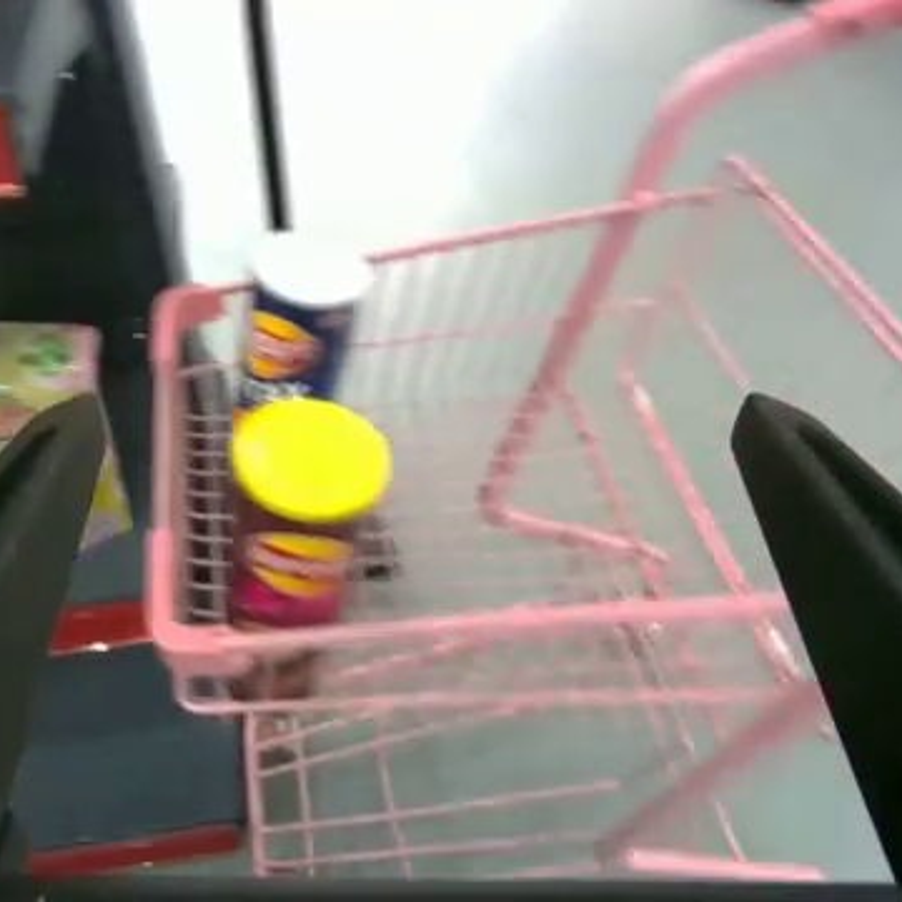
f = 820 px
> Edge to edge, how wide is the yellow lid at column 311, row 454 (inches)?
2.7 inches, roughly.
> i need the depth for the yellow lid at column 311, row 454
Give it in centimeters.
It's roughly 35.7 centimeters from the lens.
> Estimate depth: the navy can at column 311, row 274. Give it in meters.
0.476 meters from the camera.
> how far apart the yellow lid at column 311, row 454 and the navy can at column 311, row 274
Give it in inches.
Roughly 6.3 inches in a straight line.
